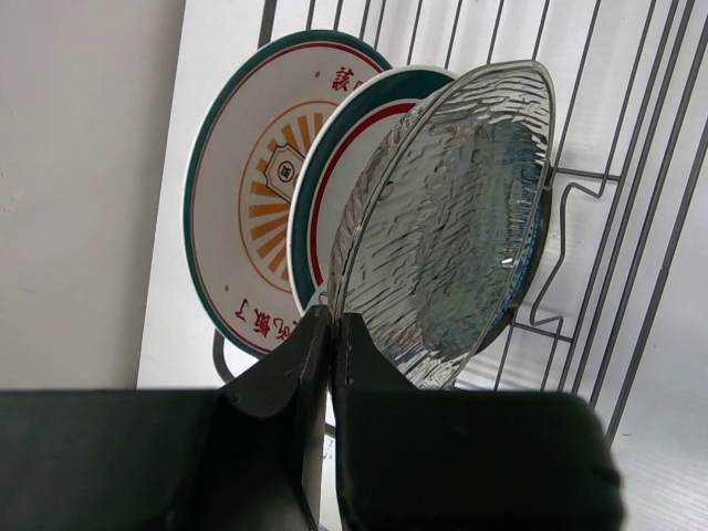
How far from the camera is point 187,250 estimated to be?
0.20 meters

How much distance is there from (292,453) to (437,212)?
0.438 ft

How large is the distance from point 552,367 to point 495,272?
137 mm

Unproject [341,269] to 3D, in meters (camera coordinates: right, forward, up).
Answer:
(-0.004, 0.134, 0.000)

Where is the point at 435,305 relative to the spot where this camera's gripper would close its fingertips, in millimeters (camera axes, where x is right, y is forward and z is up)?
(44, 52, 0)

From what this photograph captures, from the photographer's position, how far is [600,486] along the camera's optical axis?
30 millimetres

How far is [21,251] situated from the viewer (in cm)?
40.3

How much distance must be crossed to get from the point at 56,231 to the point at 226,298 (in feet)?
0.99

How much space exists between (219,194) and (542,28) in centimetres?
25.9

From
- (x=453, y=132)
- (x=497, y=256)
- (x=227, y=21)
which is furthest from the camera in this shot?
(x=227, y=21)

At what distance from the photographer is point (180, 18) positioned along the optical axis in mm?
470

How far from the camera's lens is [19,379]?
16.94 inches

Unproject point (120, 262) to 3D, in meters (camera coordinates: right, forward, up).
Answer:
(-0.268, 0.496, 0.008)

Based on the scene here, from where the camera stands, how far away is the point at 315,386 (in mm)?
91

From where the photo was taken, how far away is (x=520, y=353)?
329 mm

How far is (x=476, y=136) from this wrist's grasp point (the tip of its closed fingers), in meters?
0.09

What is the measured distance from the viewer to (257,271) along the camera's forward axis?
258 mm

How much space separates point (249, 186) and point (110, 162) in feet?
0.99

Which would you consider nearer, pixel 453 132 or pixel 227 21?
pixel 453 132

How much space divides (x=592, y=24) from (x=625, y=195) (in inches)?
4.67

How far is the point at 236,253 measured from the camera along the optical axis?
0.792 ft

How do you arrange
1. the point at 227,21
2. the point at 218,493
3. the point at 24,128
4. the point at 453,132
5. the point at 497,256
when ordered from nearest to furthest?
the point at 218,493
the point at 453,132
the point at 497,256
the point at 24,128
the point at 227,21

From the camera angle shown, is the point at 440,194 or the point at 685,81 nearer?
the point at 440,194

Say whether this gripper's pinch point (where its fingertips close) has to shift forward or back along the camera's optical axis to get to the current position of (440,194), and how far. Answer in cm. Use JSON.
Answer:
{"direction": "forward", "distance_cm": 2.5}

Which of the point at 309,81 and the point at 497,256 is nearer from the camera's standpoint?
the point at 497,256

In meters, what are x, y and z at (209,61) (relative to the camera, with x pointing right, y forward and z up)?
(-0.151, 0.450, 0.217)

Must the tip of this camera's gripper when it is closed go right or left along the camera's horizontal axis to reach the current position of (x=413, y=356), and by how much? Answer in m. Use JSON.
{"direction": "right", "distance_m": 0.033}
